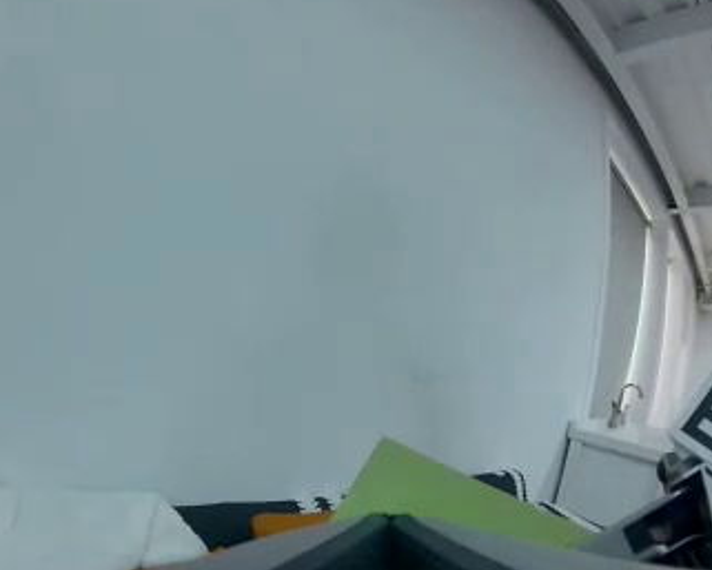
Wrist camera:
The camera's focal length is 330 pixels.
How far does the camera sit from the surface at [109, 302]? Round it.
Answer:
47 cm
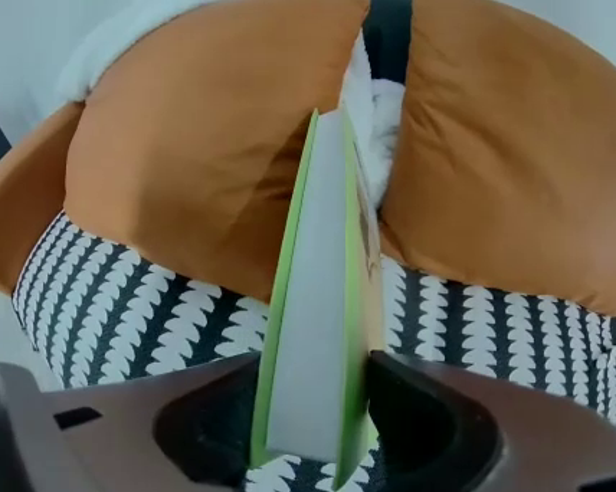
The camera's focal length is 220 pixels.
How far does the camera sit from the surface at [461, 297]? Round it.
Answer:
24 cm
